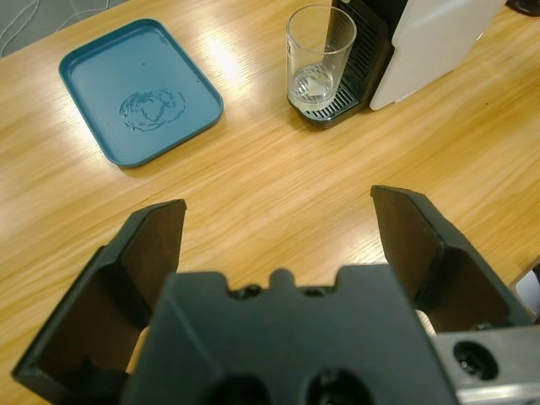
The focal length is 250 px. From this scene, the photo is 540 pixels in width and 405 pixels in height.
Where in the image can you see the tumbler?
[320, 55]

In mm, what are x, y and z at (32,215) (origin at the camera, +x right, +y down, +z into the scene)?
(-301, -4, 304)

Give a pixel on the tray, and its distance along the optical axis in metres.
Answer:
(139, 89), 0.363 metres

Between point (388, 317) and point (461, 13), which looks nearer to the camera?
point (388, 317)

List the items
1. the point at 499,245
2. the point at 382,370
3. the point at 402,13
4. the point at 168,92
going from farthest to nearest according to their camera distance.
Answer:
1. the point at 168,92
2. the point at 499,245
3. the point at 402,13
4. the point at 382,370

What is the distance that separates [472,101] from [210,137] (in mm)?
387

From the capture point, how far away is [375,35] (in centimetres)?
25.4

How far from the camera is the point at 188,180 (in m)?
0.322

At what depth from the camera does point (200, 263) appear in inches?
11.42

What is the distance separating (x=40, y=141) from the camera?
336 millimetres

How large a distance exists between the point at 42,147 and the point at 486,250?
0.586 metres

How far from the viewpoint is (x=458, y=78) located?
380 mm

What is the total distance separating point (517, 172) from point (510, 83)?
0.161 m

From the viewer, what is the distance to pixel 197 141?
0.340m

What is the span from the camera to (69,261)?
0.288 metres

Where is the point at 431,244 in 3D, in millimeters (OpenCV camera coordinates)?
(49, 8, 78)

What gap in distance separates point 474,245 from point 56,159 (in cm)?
54.3

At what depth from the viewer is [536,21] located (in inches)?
17.03

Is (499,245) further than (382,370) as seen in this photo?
Yes
